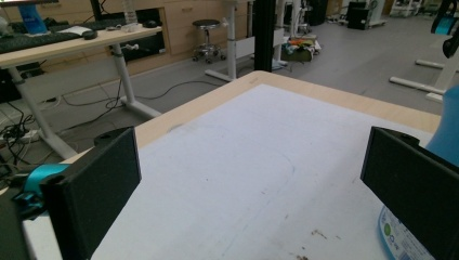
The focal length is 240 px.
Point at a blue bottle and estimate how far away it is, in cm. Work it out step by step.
Pixel: (34, 24)
Opposite edges: (24, 23), (39, 16)
Size in the image = √((39 - 24)² + (23 - 16)²) = 17 px
Real size ≈ 9.5 cm
Distance = focal length × real size / size in the image = 240 × 9.5 / 17 = 134.1 cm
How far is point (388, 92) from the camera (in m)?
2.047
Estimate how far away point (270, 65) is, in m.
1.423
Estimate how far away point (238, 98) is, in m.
0.491
